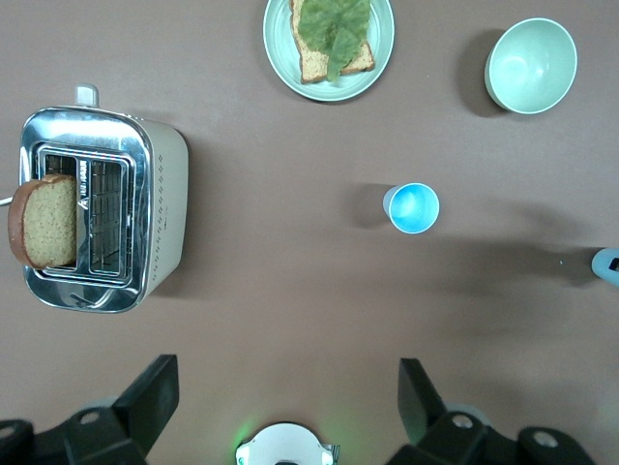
The range from the camera to pixel x=94, y=185 is 18.0 in.
The Euclidean distance from pixel x=416, y=362 to pixel x=424, y=154 measures 21.4 in.
Along the camera's viewing axis, pixel x=333, y=422 is 28.8 in out.
Between pixel x=373, y=362 and pixel x=416, y=362, the one more in the foreground is pixel x=416, y=362.
The camera depth at pixel x=472, y=324 is 27.7 in.
The straight-line distance between pixel x=333, y=422 and pixel x=94, y=185 is 23.4 in.
